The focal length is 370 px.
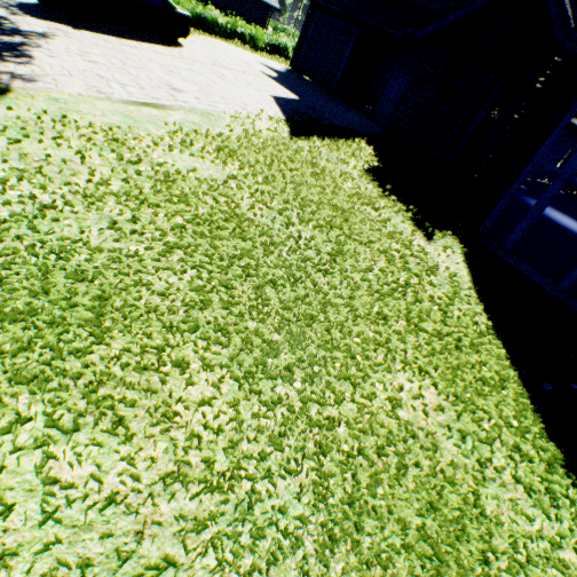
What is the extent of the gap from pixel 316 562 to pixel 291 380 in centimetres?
155

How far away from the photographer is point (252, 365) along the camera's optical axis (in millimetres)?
3946

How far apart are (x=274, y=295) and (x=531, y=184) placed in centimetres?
2224

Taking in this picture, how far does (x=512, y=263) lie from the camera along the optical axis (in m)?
7.20

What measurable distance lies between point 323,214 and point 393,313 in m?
2.38

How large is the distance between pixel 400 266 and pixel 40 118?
6806 mm

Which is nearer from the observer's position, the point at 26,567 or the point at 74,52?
the point at 26,567

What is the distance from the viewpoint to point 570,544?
11.3 feet

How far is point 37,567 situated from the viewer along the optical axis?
2.34m

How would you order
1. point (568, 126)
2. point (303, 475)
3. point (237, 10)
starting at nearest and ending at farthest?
point (303, 475), point (568, 126), point (237, 10)

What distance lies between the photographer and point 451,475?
3648mm

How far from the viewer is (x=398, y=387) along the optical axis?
4289mm

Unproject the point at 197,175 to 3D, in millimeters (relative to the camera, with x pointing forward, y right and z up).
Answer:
(6253, -1563, 1963)

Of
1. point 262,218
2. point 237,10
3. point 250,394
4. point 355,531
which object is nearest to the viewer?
point 355,531

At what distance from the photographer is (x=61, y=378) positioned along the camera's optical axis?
3224 millimetres

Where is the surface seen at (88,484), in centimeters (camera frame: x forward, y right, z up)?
(274, -142, -139)

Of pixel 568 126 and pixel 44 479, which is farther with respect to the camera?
pixel 568 126

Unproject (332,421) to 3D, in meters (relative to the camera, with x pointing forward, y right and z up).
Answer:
(3.72, 0.44, -1.31)

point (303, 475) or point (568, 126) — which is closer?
point (303, 475)

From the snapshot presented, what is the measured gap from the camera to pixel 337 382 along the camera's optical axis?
4138mm

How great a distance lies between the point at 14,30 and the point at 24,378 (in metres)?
11.0

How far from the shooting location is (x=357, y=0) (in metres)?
15.5

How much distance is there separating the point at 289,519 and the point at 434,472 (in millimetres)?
1559
